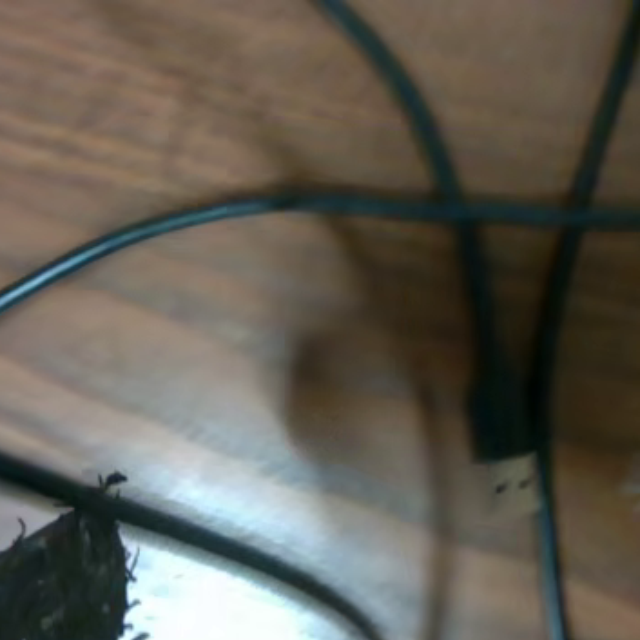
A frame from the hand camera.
Is the plug seen at [501, 417] left or right of the gripper, and by how much? Tell me briefly. 2.5 centimeters to the right.
How much more forward travel do the fingers need to be level with the plug seen at [501, 417]? Tell me briefly. The plug seen at [501, 417]: 4.8 centimeters.
